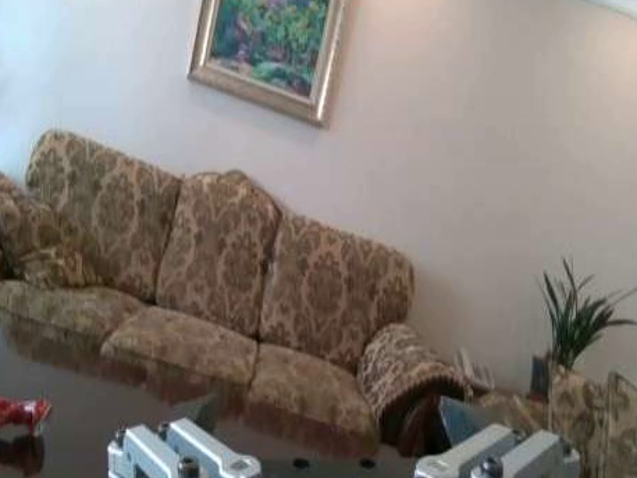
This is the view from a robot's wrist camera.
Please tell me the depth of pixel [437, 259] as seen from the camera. 2707mm or so.
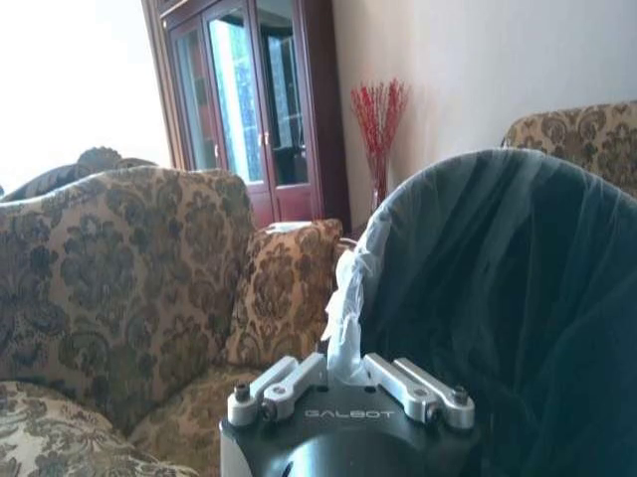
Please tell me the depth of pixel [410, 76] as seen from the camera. 2238mm or so.
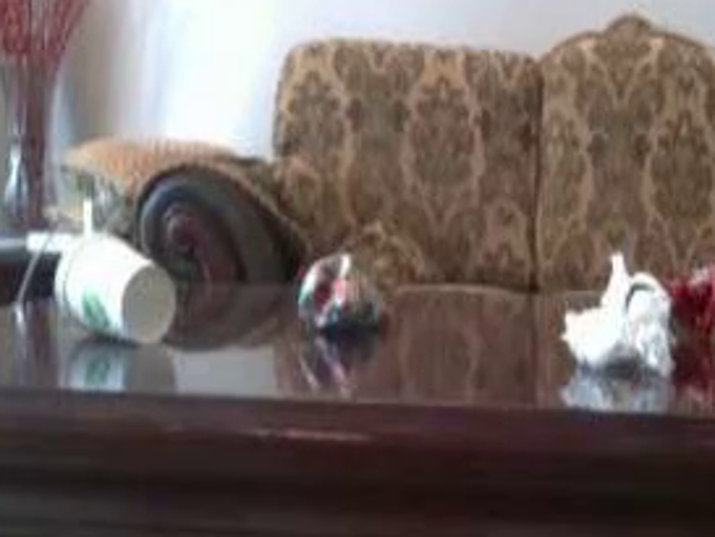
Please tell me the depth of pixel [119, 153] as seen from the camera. 2382mm or so.
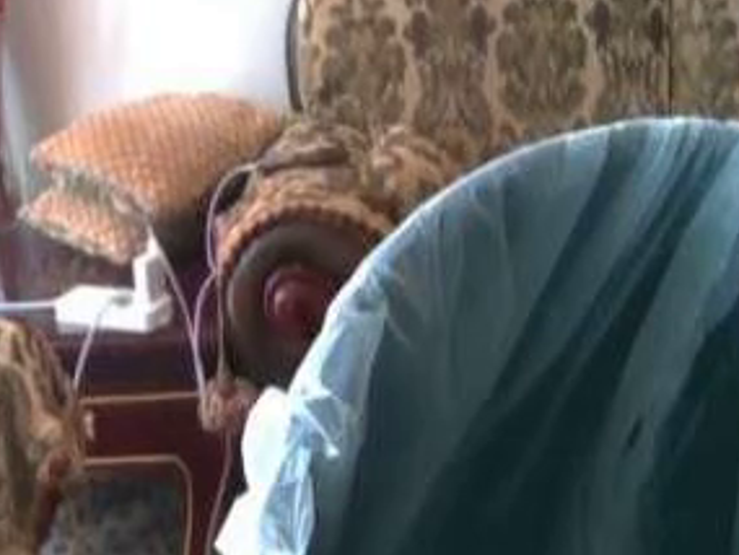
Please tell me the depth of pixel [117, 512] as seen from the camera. 1853mm or so.
